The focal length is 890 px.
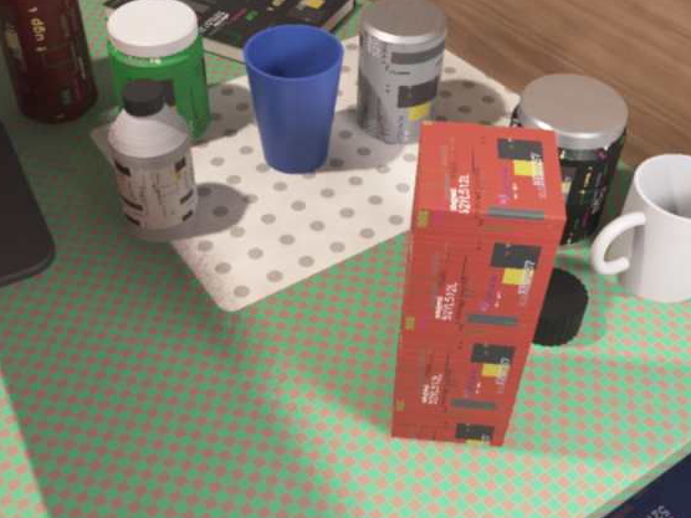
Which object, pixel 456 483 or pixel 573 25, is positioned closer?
pixel 456 483

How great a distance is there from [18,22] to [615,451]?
569 mm

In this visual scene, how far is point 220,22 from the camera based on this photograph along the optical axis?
0.901m

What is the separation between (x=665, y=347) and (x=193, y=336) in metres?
0.341

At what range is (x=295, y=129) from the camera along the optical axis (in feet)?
2.373

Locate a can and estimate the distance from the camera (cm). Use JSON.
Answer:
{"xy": [399, 67], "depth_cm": 73.7}

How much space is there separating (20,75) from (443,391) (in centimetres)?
47.6

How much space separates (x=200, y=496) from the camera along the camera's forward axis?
21.67 inches

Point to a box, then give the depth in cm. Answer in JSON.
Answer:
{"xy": [474, 277], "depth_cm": 46.9}

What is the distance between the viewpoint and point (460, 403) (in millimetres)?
550

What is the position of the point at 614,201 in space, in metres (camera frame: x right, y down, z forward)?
(0.227, -0.048, 0.752)

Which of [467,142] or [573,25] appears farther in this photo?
[573,25]

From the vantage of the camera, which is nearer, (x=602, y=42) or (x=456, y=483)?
(x=456, y=483)

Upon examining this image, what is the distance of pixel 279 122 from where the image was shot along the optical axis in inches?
28.32

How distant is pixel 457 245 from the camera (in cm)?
45.3

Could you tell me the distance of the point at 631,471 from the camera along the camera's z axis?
0.572 meters

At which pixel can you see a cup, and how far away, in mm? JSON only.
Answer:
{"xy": [293, 102], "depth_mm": 700}

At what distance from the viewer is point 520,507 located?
1.810 feet

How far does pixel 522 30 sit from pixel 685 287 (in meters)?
0.289

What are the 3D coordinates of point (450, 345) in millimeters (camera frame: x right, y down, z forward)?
(60, 50, 511)
